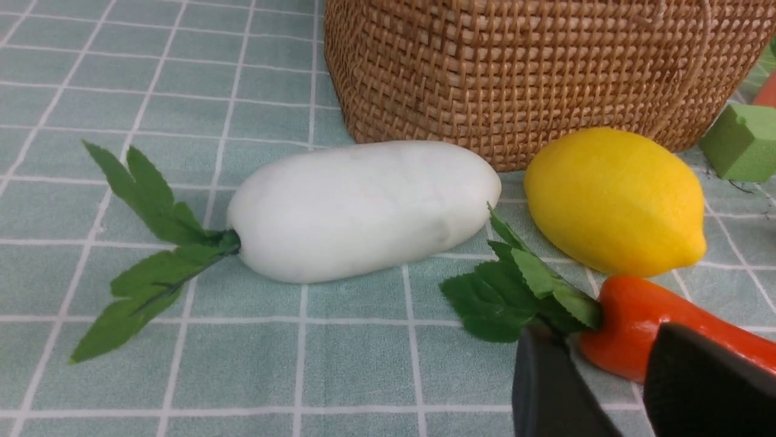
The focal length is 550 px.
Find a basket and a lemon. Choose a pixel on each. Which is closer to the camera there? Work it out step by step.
Basket: pixel (515, 73), depth: about 27.5 cm
Lemon: pixel (615, 201), depth: about 24.6 cm
Comparison: 24.6 < 27.5
Closer: lemon
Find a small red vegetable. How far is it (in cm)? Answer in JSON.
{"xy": [642, 316], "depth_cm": 21.6}
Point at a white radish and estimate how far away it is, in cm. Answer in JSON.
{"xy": [363, 209], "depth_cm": 22.8}
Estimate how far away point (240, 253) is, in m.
0.23
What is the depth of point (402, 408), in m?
0.21
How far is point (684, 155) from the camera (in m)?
0.37
